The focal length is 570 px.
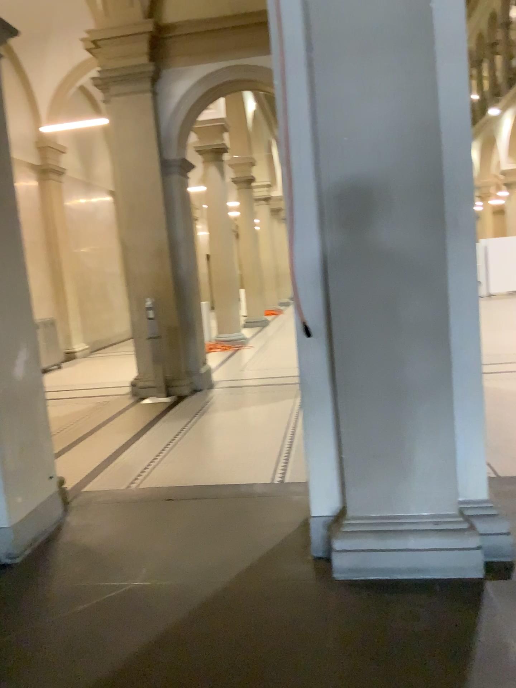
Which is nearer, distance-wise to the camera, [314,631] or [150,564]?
[314,631]

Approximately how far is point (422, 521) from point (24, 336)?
101 inches

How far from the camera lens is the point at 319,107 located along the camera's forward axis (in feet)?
8.78

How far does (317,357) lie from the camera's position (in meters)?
2.94

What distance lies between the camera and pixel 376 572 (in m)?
2.81

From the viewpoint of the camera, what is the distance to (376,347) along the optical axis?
277cm

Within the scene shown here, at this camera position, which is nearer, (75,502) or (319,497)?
(319,497)

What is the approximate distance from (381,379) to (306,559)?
1.07 meters

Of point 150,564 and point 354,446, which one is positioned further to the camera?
point 150,564

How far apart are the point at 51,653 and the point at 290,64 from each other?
2.88 meters

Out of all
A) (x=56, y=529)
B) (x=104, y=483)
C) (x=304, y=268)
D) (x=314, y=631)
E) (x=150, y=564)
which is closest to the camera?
(x=314, y=631)

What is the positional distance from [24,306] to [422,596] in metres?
2.81

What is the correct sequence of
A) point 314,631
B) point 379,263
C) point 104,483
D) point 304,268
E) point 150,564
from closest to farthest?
point 314,631, point 379,263, point 304,268, point 150,564, point 104,483

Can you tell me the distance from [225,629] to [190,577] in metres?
0.51

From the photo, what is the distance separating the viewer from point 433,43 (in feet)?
8.55

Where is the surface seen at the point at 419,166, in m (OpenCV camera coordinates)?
(0.75, -0.78, 2.64)

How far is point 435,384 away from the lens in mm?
2797

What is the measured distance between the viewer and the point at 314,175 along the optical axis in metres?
2.77

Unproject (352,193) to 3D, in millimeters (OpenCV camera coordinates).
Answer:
(449, -675, 2701)

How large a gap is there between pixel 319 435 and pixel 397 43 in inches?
75.3

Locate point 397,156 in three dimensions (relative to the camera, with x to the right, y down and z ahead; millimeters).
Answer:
(652, -836, 2650)

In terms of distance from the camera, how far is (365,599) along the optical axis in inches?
104

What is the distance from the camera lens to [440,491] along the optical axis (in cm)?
286
